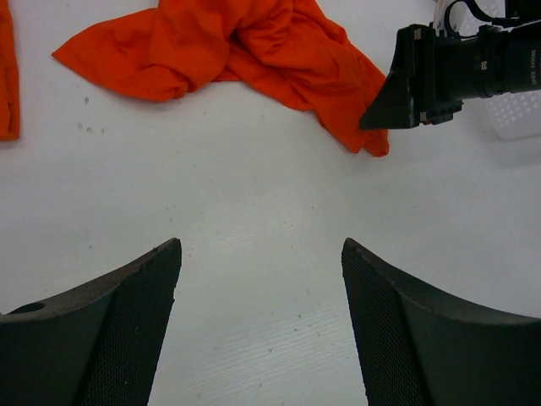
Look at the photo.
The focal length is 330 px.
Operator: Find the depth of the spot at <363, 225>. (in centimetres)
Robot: Around 44.1 centimetres
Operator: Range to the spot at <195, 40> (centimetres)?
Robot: Around 38.8 centimetres
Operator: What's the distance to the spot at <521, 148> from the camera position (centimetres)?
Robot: Around 56.7 centimetres
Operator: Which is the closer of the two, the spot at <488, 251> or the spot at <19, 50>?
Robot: The spot at <19, 50>
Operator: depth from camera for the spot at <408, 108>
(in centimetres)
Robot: Around 34.8 centimetres
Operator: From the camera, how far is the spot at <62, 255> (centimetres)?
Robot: Around 33.4 centimetres
